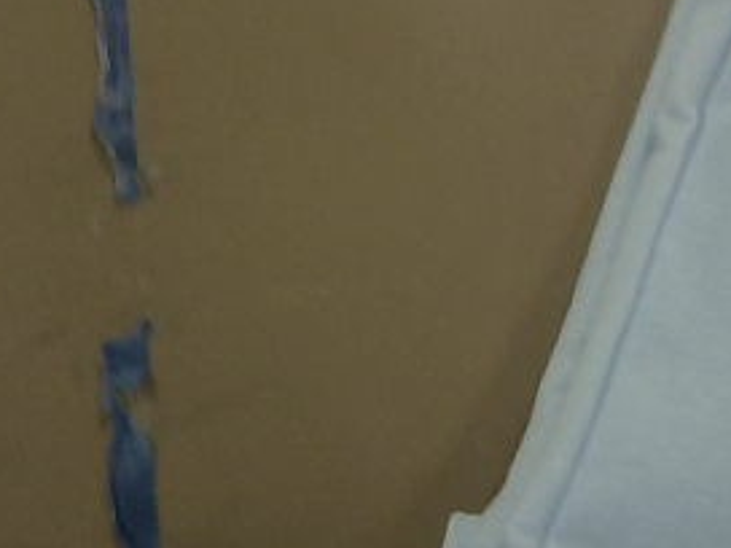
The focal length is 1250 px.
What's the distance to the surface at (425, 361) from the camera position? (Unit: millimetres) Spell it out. two hundred forty-four millimetres
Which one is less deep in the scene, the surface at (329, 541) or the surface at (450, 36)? the surface at (329, 541)
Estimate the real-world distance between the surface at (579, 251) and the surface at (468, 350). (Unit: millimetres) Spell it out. thirty-one millimetres
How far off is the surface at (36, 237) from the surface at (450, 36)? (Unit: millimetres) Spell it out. one hundred one millimetres
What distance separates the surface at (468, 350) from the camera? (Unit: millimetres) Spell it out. two hundred forty-four millimetres
